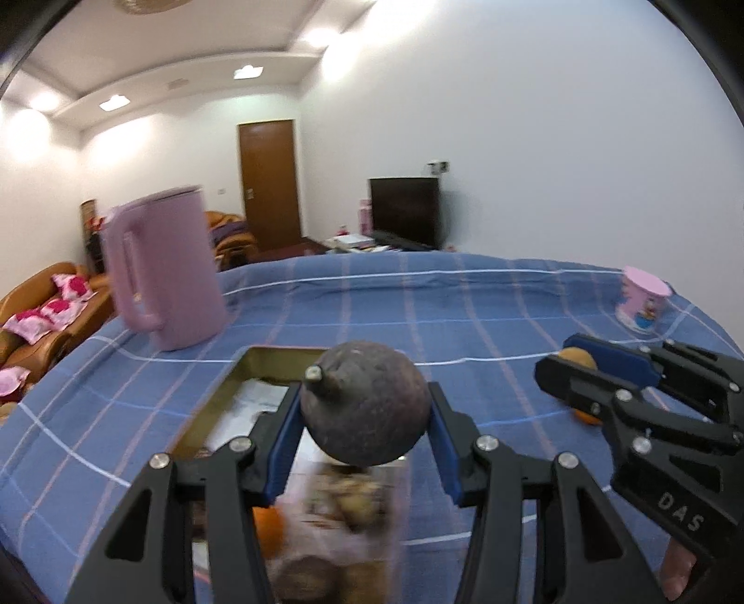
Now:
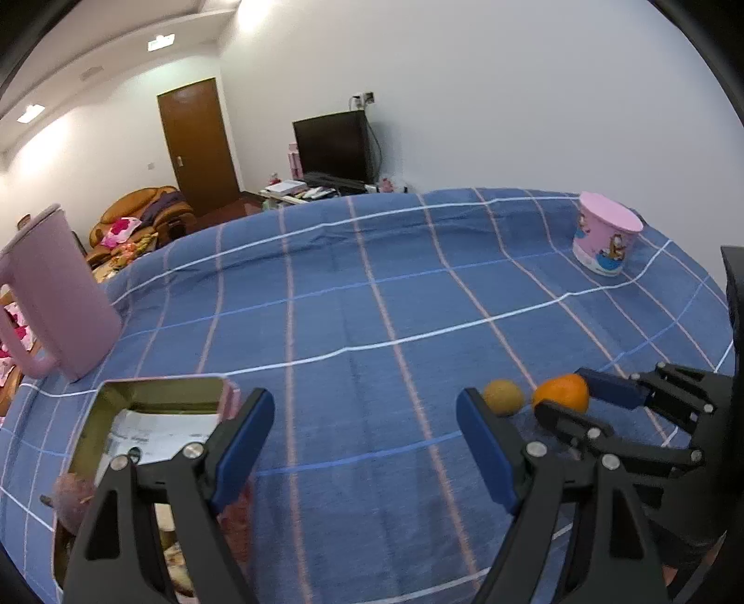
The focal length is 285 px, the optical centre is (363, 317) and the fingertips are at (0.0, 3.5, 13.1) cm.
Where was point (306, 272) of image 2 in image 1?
[421, 304]
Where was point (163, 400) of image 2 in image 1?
[296, 377]
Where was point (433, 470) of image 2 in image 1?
[540, 434]
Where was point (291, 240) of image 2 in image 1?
[410, 278]
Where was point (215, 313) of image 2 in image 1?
[342, 322]
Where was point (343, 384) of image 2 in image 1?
[469, 380]
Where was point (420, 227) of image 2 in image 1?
[507, 285]
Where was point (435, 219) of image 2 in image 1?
[518, 280]
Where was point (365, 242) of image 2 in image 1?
[467, 290]
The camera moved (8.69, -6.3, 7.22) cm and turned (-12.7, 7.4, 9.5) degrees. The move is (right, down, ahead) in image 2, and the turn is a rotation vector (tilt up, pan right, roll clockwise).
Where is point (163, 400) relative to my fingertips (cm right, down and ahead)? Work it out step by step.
In image 1: (296, 377)
Lens distortion: too large to triangulate
Estimated depth ≈ 18.3 cm
Right of the camera ≈ -16.3 cm
Down from the camera ≈ 6.7 cm
From the fingertips = (right, down, depth) − fingertips = (-16.3, 6.7, 18.3) − (0.0, 3.5, 13.1) = (-16.3, 3.2, 5.2) cm
Would closing now pinch that exact spot? no
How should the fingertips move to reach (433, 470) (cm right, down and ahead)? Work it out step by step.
In image 1: (540, 434)
Lens distortion: significant, but it mostly cancels in the depth
Corrected for the turn = (540, 434) rotated by (12.7, -7.4, -9.5) degrees = (495, 336)
Parallax in y = 336 − 470 = -134 px
Pixels from centre = 336 − 317 = 19 px
Depth = (focal length × move down − pixels from centre × move ahead) ÷ parallax = (285 × (-6.3) − 19 × 7.22) ÷ (-134) = (-1795.5 − 137.18) ÷ (-134) = -1932.68 ÷ (-134) = 14.4 cm
Right of the camera ≈ 4.0 cm
Down from the camera ≈ 8.8 cm
From the fingertips = (right, down, depth) − fingertips = (4.0, 8.8, 14.4) − (0.0, 3.5, 13.1) = (4.0, 5.3, 1.3) cm
Would closing now pinch that exact spot? no
